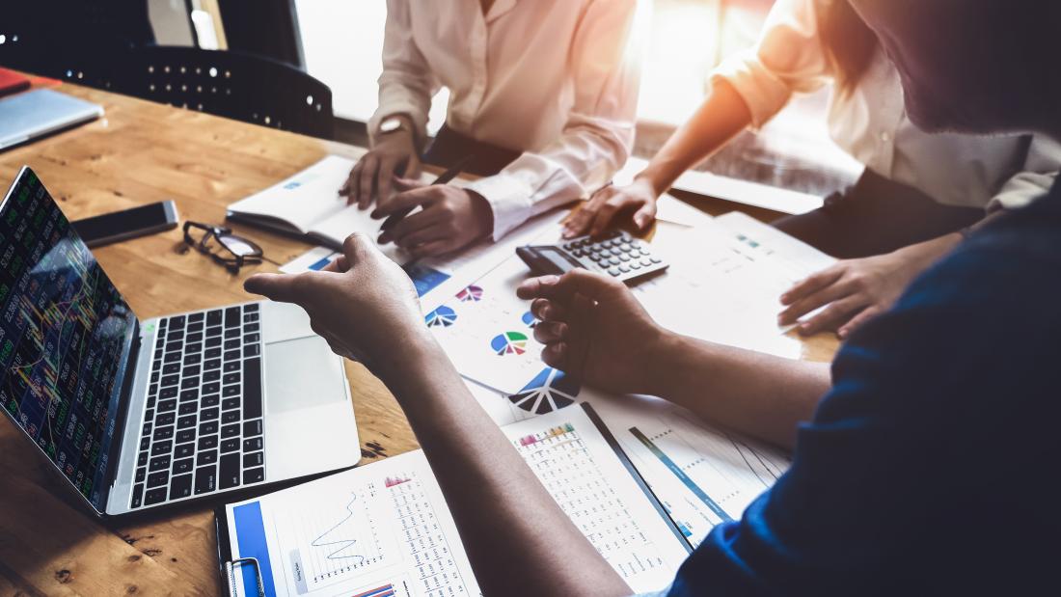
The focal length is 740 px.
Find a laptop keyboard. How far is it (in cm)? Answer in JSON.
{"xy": [202, 406], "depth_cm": 67.1}
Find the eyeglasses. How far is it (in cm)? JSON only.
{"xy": [224, 246], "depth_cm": 90.1}
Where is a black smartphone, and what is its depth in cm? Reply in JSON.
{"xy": [126, 224], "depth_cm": 94.5}
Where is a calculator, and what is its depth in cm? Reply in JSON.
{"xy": [595, 257], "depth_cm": 86.0}
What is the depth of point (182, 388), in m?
0.689
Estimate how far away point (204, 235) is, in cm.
92.1
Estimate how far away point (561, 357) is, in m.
0.714
